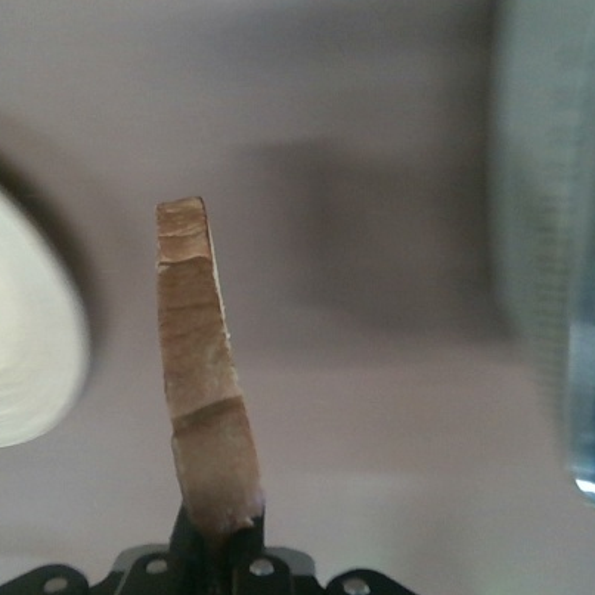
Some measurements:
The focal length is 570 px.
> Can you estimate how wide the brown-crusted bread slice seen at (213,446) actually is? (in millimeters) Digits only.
19
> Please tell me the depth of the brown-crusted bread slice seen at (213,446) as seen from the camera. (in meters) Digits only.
0.145
